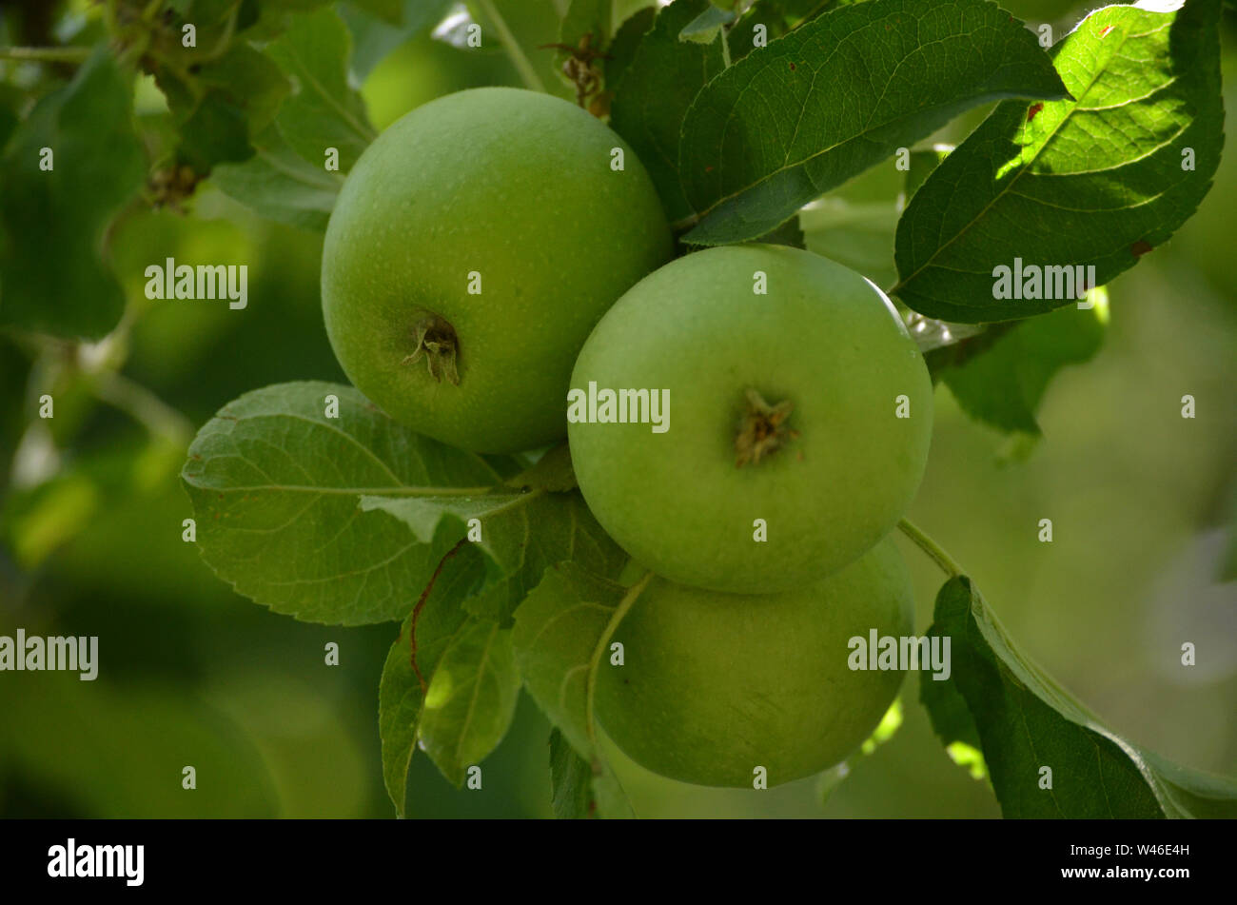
<question>the pale green apple at (x=751, y=418), width
Give it in cm.</question>
<answer>It measures about 6.4 centimeters.</answer>
<question>Is the breadth of the green leaf at (x=312, y=503) smaller than 3 centimeters? (yes/no)</question>
<answer>no</answer>
<question>The green apple at (x=485, y=261) width? Give it in cm.</question>
<answer>Close to 6.8 centimeters.</answer>
<question>How much does the cluster of apples measure along its longest side? Give it in cm.</question>
<answer>Looks like 14.2 centimeters.</answer>
<question>Quick one: depth of the green apple at (x=485, y=261)? Give it in cm.</question>
<answer>Roughly 32.8 centimeters.</answer>
